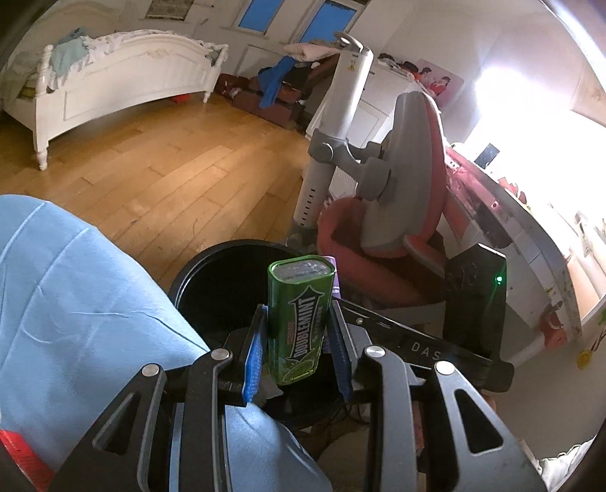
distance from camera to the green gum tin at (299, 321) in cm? 10.5 centimeters
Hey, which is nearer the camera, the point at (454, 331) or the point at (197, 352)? The point at (197, 352)
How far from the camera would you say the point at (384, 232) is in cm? 48.7 centimeters
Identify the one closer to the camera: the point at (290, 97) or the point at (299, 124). The point at (290, 97)
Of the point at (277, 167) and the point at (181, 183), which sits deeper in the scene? The point at (277, 167)
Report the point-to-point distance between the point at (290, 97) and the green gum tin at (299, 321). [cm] 256.2 centimeters
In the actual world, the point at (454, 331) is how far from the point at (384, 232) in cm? 35.2 centimeters
